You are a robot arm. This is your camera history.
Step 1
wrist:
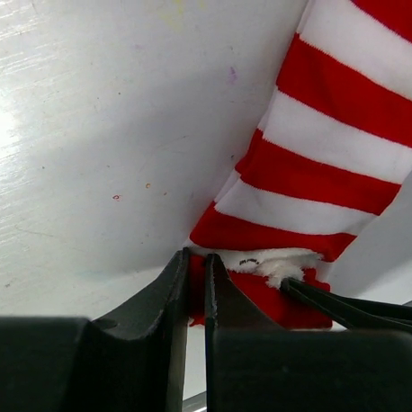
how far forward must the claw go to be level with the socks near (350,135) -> 3.2 cm
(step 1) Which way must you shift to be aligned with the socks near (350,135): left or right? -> Right
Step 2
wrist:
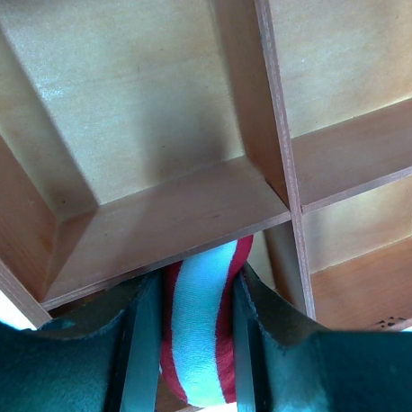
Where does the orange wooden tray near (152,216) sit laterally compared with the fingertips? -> Left 1.6 cm
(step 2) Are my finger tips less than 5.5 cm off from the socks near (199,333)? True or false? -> True
